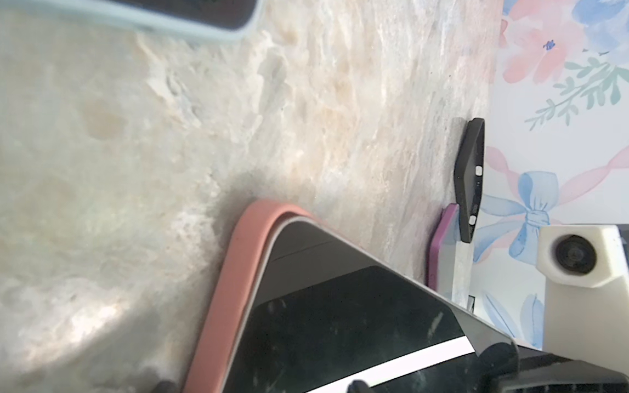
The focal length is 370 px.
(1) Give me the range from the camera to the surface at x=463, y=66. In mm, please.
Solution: Depth: 361 mm.
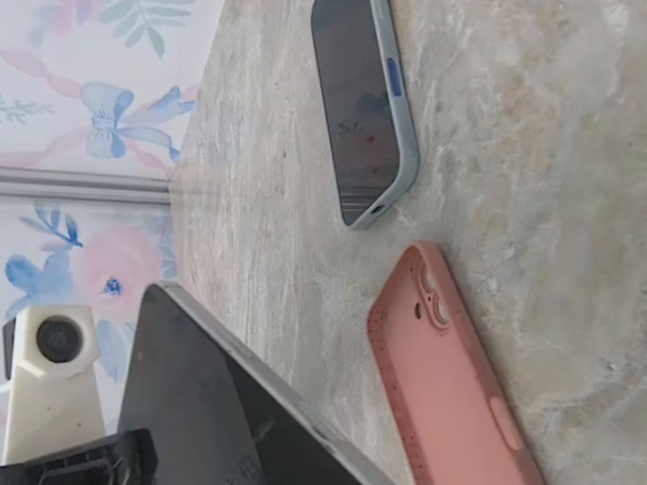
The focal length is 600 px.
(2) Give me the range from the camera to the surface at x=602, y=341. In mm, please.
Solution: Depth: 202 mm.
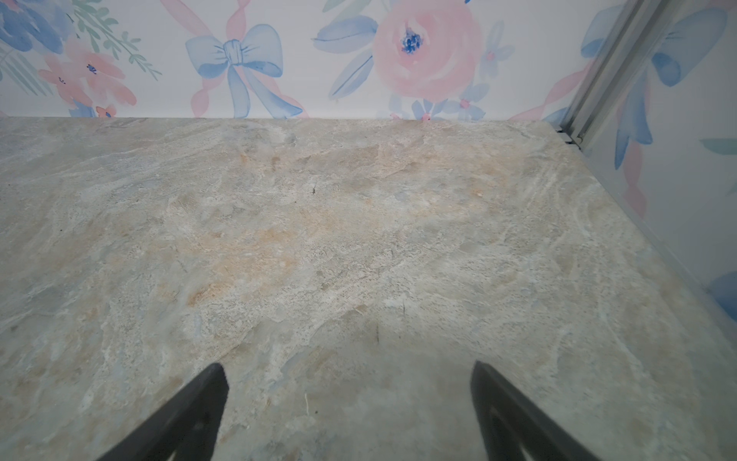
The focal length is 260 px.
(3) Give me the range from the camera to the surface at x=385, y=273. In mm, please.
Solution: Depth: 216 mm.
